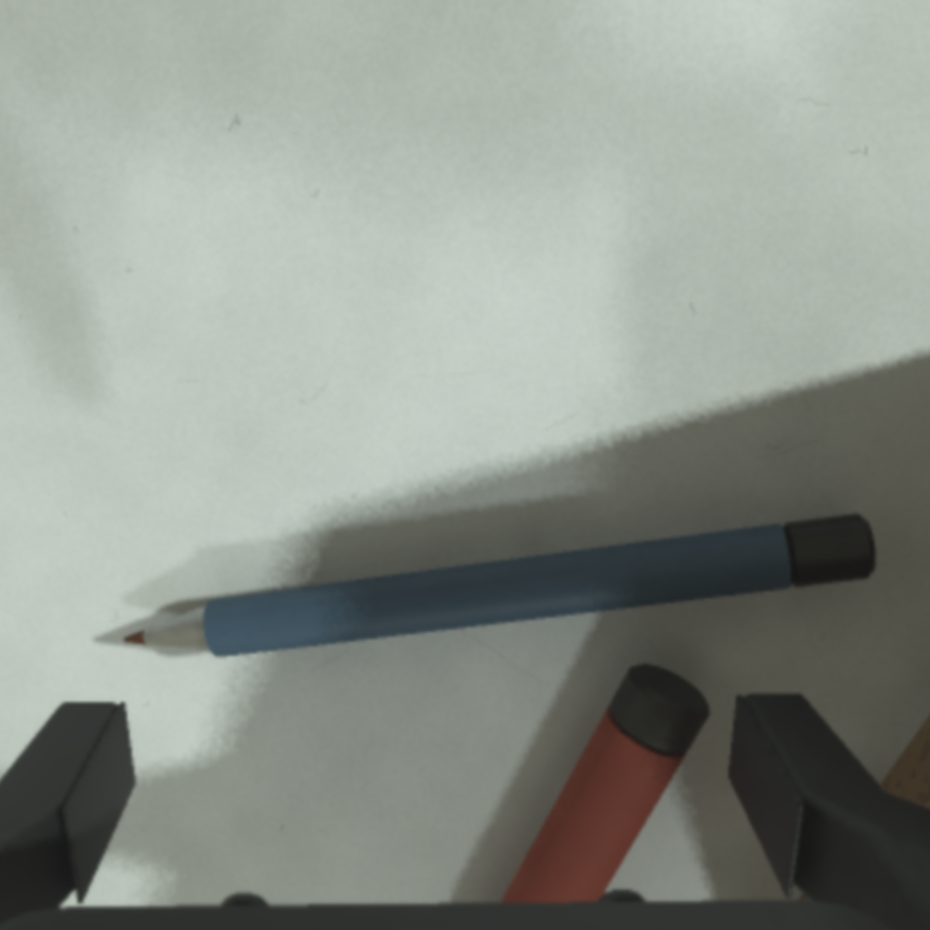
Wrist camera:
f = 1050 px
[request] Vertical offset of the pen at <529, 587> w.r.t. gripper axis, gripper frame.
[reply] 1.2 cm up
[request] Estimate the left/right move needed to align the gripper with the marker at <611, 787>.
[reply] 3.0 cm to the right
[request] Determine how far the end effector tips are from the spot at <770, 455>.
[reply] 7.1 cm
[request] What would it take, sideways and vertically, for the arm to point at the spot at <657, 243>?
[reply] 3.4 cm to the right, 6.4 cm up
